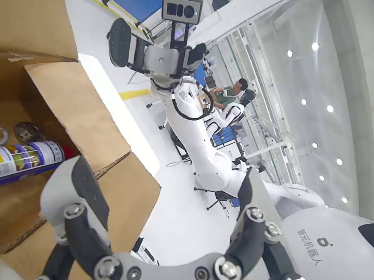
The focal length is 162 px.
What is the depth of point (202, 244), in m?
2.45
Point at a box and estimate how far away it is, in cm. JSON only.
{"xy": [90, 117], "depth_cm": 33.7}
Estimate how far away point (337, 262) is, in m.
0.23
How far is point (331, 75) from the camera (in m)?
4.95
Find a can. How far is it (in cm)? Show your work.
Location: (9, 166)
Edges: (6, 147), (16, 180)
Apparent size = √((16 - 6)² + (180 - 147)²) = 34 px
Actual size ≈ 5.8 cm
Distance = focal length × actual size / apparent size = 162 × 5.8 / 34 = 27.6 cm
